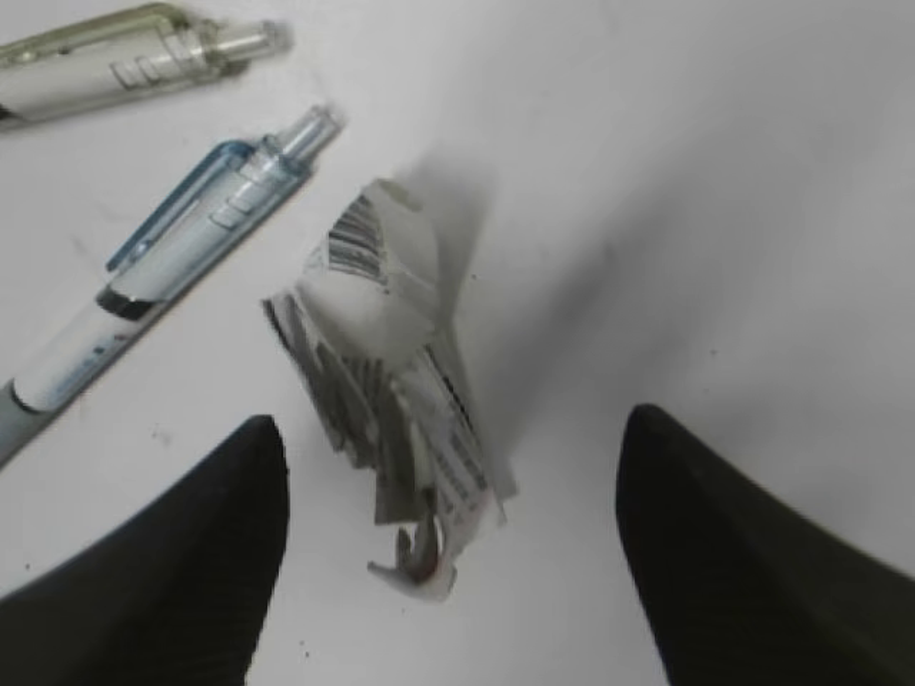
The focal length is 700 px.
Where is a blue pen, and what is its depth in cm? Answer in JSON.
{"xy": [243, 182], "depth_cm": 14.0}
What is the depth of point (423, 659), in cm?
19.0
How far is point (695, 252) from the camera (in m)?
0.145
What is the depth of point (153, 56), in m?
0.132
